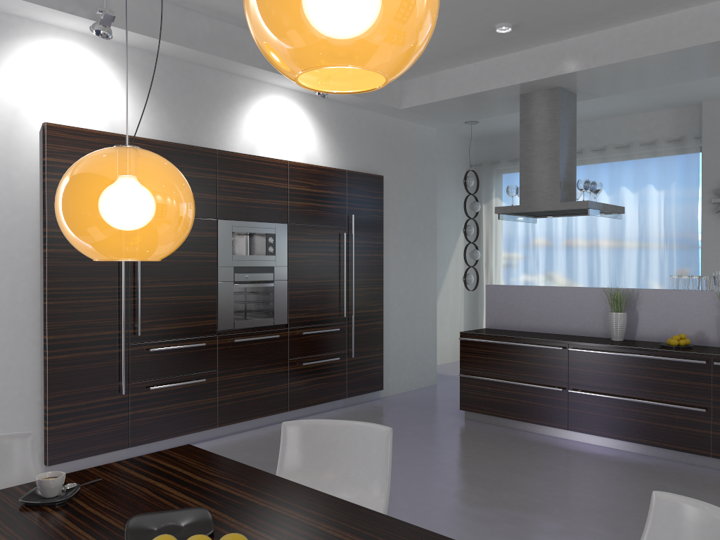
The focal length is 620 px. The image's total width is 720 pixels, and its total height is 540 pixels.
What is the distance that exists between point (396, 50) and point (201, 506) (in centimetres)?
147

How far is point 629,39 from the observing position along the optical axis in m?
5.15

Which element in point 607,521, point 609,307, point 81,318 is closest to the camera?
point 607,521

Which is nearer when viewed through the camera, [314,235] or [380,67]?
[380,67]

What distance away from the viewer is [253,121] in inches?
225

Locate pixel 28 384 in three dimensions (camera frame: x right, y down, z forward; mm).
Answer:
(-2292, 790, 4310)

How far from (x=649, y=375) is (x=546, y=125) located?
2.54 m

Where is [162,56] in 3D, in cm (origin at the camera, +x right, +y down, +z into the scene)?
(-160, -172, 503)

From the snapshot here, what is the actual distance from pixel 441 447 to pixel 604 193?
4.99 metres

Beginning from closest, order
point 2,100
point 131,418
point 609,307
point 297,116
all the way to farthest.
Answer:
point 2,100 < point 131,418 < point 609,307 < point 297,116

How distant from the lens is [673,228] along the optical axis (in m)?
7.96

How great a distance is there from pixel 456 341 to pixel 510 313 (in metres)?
3.53

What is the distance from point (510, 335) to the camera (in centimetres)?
574

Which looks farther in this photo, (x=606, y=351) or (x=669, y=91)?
(x=669, y=91)

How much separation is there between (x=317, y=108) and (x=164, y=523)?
16.8ft

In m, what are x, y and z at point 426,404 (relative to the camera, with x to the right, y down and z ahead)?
(0.71, 1.45, 6.71)

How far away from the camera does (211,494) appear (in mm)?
1987

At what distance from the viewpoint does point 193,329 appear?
5.19 meters

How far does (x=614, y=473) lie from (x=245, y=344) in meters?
3.17

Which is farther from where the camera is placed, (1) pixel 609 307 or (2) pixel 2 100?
(1) pixel 609 307

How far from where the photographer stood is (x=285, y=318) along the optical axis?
233 inches

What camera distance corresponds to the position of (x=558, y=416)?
5.39 metres

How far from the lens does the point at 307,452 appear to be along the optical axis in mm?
2805
